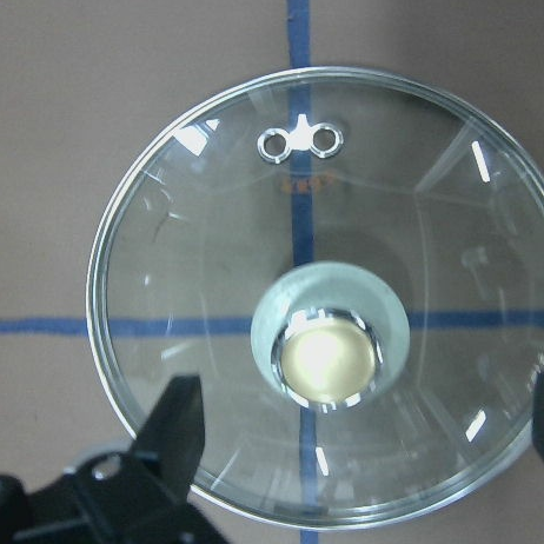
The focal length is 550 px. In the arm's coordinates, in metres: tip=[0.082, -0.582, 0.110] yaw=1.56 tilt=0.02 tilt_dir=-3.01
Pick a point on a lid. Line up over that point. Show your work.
Lid: at (366, 372)
Spot straight below the gripper: (361, 335)
Error right in the image ≈ 0.002 m
Error up in the image ≈ -0.015 m
Image right, in the arm's axes = (cos(yaw), sin(yaw)) = (cos(1.56), sin(1.56)) = (0.011, 1.000)
Image up, in the arm's axes = (-sin(yaw), cos(yaw)) = (-1.000, 0.011)
Move = error right × image right + error up × image up = 0.002 × (0.011, 1.000) + (-0.015) × (-1.000, 0.011) = (0.015, 0.002) m
Target = tip + move = (0.082, -0.582) + (0.015, 0.002) = (0.097, -0.580) m
Distance to move = √(0.015² + 0.002²) = 0.015 m
Lined up before the move (within 0.02 m)? 0.015 < 0.02, so yes
